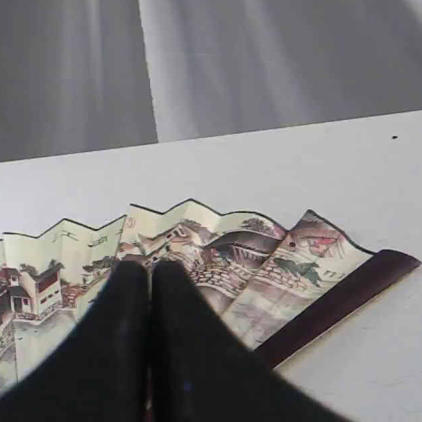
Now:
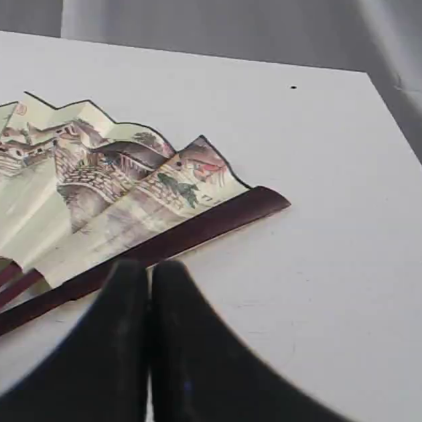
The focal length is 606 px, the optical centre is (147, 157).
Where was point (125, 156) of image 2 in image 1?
[237, 247]
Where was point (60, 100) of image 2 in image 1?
[164, 204]
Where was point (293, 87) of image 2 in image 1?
[393, 137]
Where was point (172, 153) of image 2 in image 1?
[284, 233]
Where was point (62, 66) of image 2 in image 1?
[160, 170]
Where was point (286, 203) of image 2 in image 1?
[416, 263]
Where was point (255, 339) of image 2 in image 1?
[417, 419]
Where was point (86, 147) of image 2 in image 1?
[198, 246]
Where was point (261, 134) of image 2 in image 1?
[372, 193]
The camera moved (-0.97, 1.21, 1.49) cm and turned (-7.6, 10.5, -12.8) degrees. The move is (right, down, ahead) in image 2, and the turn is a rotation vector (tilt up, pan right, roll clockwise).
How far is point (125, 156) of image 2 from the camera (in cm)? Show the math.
In image 1: (237, 247)
Lens distortion: small
With the camera's turn undone = (237, 247) rotated by (7.6, -10.5, 12.8) degrees = (113, 171)
Shift in y = 171 - 156 = 15 px
Pixels from centre = 171 - 157 = 14 px
Depth = (focal length · move down - pixels from centre · move ahead) / shift = (606 · 1.21 - 14 · 1.49) / 15 = (733.26 - 20.86) / 15 = 712.4 / 15 = 47.5 cm
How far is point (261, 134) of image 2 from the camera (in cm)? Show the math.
In image 1: (372, 193)
Lens distortion: small
With the camera's turn undone = (372, 193) rotated by (7.6, -10.5, 12.8) degrees = (249, 148)
Shift in y = 148 - 134 = 14 px
Pixels from centre = 148 - 157 = -9 px
Depth = (focal length · move down - pixels from centre · move ahead) / shift = (606 · 1.21 - (-9) · 1.49) / 14 = (733.26 - (-13.41)) / 14 = 746.67 / 14 = 53.3 cm
